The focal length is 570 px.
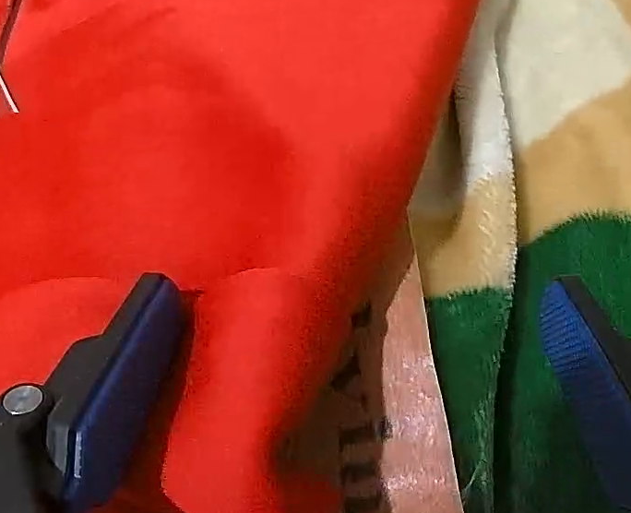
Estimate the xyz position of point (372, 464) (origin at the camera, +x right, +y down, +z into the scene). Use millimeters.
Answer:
(11, 42, 109)

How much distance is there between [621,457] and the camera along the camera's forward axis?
7.3 cm

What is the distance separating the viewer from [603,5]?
17.2cm

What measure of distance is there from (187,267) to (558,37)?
0.457 feet

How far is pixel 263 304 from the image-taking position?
106 millimetres

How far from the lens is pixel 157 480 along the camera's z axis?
9.4 centimetres

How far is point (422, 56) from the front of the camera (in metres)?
0.137

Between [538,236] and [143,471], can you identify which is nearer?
[143,471]

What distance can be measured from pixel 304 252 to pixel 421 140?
4.0 cm

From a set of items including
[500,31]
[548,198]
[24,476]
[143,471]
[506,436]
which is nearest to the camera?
[24,476]

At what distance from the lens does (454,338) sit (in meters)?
0.119

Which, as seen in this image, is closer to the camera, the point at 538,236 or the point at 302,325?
the point at 302,325

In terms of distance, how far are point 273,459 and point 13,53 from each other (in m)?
0.279

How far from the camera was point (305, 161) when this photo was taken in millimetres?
129

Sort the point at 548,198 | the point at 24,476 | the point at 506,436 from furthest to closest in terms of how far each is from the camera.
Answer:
the point at 548,198 → the point at 506,436 → the point at 24,476

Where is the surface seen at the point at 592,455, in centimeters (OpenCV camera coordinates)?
(4.5, 3.6, 8.4)

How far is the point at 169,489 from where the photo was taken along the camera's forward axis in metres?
0.092

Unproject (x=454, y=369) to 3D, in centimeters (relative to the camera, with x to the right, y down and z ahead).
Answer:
(2.9, 2.4, 11.6)

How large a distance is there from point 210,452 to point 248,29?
0.122 m

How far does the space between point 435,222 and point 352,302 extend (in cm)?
3.6

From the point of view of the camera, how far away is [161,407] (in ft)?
0.337

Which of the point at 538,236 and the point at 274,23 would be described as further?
the point at 274,23

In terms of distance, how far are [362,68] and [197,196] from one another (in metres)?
0.053
